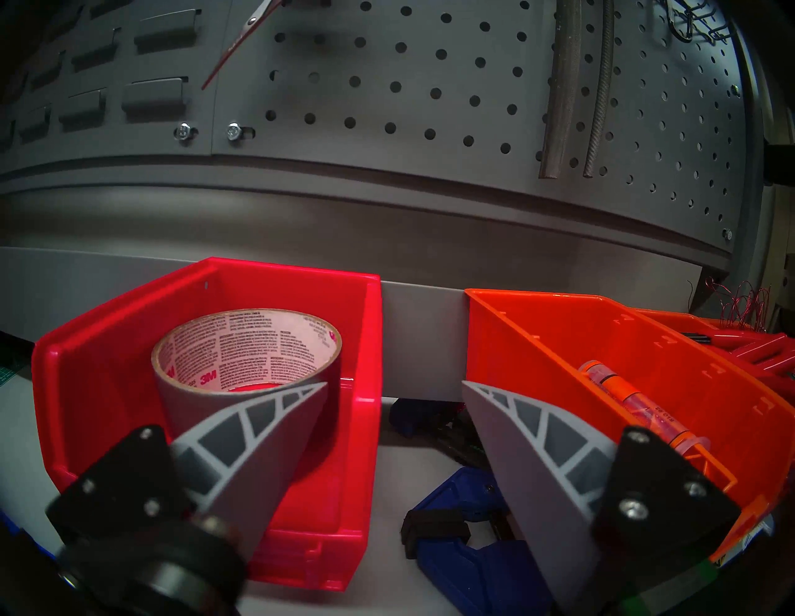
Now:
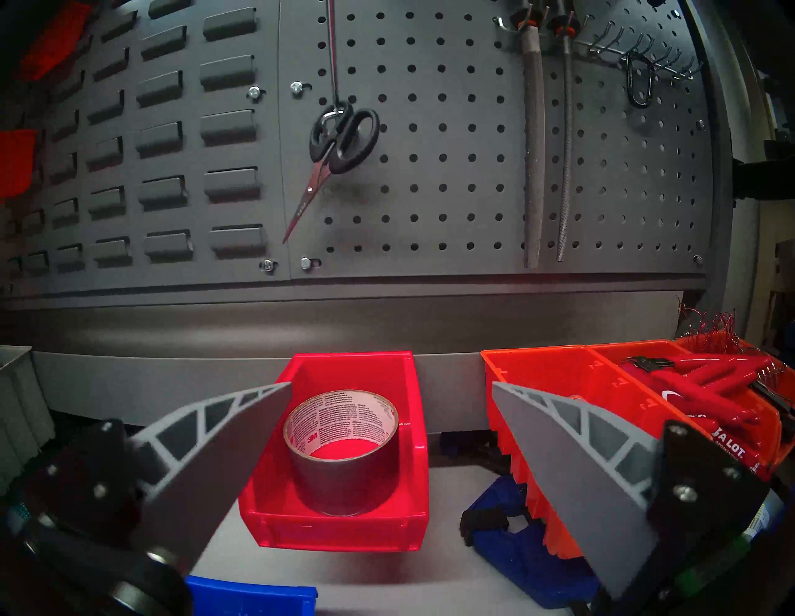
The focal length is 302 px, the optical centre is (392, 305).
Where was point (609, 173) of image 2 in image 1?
[647, 96]
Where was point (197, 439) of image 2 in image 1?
on the gripper
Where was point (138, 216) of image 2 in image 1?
[66, 78]
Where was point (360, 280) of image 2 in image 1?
[306, 167]
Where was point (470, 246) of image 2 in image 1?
[468, 141]
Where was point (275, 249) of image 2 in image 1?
[197, 110]
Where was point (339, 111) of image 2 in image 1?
out of view
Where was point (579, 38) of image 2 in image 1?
out of view
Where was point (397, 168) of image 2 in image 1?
[382, 20]
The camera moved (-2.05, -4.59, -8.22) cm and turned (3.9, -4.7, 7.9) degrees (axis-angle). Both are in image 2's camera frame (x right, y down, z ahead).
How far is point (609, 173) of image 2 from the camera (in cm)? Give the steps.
Match in image 1: (647, 96)
Lens distortion: too large to triangulate
Depth ≈ 25.4 cm
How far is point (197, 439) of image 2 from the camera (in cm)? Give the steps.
Match in image 1: it moves with the camera, so can't triangulate
Depth ≈ 6.9 cm
